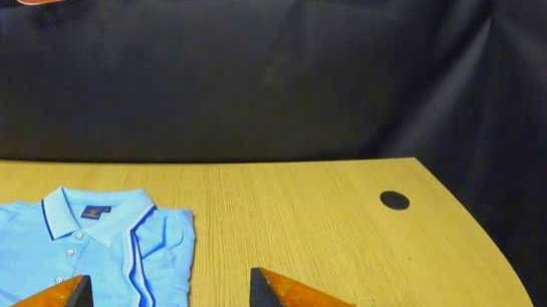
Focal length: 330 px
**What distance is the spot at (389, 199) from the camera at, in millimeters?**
534 mm

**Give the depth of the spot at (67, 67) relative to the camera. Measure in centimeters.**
41.4 cm

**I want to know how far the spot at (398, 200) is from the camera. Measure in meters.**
0.534 m

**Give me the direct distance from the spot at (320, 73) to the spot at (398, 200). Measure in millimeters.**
281 mm

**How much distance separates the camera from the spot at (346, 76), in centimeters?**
55.9 cm

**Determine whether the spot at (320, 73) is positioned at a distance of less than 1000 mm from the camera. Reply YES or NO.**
YES

